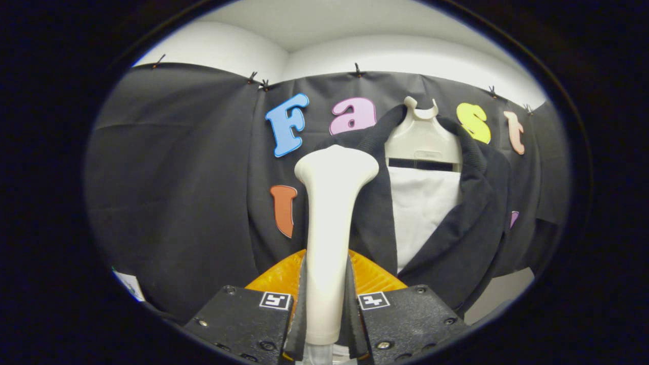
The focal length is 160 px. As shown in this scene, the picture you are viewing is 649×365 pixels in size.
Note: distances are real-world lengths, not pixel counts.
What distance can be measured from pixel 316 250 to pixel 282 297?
2.16 inches

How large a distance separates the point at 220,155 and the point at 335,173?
28.99 inches

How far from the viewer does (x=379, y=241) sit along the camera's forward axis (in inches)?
8.00

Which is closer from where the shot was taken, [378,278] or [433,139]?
[378,278]

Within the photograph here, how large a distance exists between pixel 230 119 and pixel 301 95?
15.84 inches

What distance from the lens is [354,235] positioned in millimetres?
221

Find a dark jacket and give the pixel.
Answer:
(467,229)

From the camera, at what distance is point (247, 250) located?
752 millimetres

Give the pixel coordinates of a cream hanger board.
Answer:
[421, 139]

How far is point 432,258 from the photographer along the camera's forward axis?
17.9 centimetres

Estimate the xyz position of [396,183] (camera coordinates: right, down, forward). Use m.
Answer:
(0.107, 0.001, 0.229)

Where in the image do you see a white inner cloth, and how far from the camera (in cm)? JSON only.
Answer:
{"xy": [423, 208], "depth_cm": 20.9}

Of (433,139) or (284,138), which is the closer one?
(433,139)

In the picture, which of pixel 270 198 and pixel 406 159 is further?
pixel 270 198

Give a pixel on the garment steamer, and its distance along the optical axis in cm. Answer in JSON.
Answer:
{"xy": [329, 229], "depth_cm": 11.9}

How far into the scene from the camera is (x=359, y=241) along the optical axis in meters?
0.217

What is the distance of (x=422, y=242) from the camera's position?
0.657 ft

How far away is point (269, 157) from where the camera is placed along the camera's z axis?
31.42 inches

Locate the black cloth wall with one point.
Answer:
(176,203)

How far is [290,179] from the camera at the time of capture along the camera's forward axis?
734mm

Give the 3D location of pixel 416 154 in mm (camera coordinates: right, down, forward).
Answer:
(147, -53, 229)

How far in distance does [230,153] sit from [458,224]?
882 millimetres
